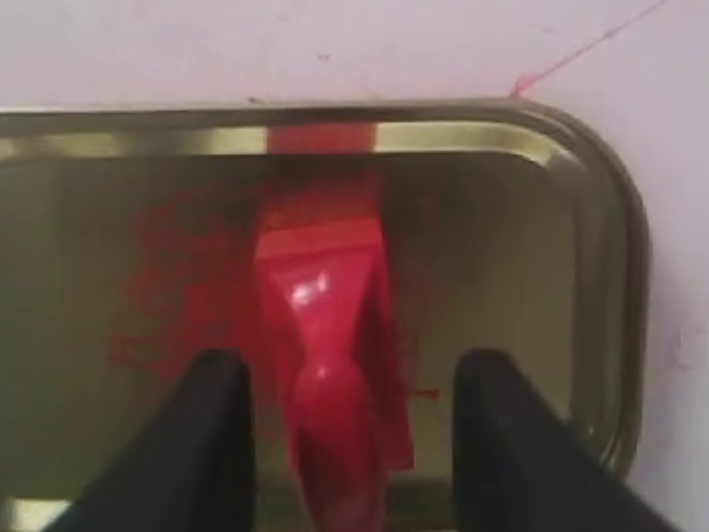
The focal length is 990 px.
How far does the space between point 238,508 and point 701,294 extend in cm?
11.1

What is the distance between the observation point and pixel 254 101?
0.571 feet

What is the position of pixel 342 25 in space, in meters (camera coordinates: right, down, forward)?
(-0.002, -0.042, 0.171)

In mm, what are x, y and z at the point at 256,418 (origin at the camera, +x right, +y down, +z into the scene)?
(-18, 28, 187)

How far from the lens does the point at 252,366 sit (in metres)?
0.184

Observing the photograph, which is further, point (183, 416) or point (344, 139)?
point (344, 139)

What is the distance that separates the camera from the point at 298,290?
0.154 m

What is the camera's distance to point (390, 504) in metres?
0.191

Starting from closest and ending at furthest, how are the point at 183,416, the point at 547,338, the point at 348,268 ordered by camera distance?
the point at 183,416, the point at 348,268, the point at 547,338

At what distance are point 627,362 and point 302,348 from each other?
72 mm

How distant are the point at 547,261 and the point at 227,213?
59 millimetres

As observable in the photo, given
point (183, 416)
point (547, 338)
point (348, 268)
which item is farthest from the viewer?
point (547, 338)

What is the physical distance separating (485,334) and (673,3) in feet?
0.223

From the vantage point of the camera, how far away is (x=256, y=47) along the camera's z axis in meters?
0.172

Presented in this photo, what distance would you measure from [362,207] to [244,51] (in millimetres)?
35

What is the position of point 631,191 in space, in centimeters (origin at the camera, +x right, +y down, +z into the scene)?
(5.0, -1.3, 17.8)

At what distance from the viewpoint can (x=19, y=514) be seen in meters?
0.187

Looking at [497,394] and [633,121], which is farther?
[633,121]

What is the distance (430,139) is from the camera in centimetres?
17.4

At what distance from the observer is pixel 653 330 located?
0.188 m

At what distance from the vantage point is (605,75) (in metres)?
0.175

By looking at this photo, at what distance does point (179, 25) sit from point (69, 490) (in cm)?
8.9

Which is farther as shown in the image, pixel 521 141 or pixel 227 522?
pixel 521 141
